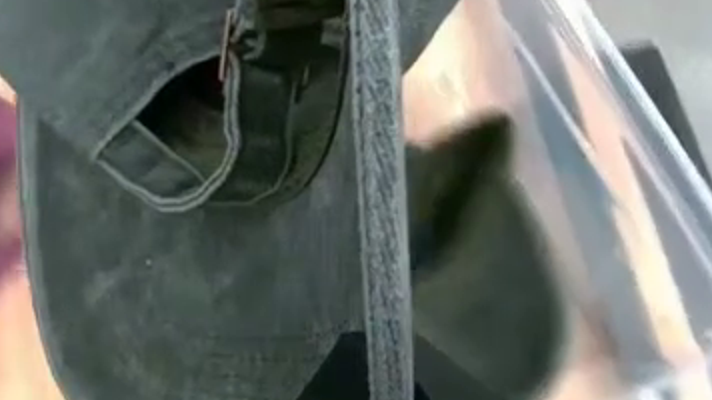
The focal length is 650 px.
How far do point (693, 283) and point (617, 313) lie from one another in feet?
0.15

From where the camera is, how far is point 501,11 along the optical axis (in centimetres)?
44.7

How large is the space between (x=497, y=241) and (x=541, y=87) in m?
0.15

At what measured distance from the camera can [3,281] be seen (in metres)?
0.44

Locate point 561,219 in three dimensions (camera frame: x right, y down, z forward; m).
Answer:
(0.122, 0.012, 0.393)

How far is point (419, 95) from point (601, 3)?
40.59 inches

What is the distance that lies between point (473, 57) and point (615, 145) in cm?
10.7

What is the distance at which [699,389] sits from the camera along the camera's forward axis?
13.62 inches

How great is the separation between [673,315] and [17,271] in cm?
41.9

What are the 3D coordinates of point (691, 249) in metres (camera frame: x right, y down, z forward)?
(0.190, 0.028, 0.374)

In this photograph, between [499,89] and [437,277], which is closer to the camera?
[437,277]

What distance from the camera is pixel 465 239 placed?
0.32m

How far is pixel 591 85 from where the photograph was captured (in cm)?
41.5

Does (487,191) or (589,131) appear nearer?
(487,191)

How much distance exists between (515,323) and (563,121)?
166 mm

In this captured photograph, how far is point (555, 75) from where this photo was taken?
423mm

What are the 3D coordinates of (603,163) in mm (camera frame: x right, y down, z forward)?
(147, -21, 398)

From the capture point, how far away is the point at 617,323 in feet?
1.20

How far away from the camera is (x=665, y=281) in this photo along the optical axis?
369 mm

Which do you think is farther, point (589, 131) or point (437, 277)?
point (589, 131)

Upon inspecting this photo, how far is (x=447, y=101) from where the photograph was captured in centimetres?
43.1
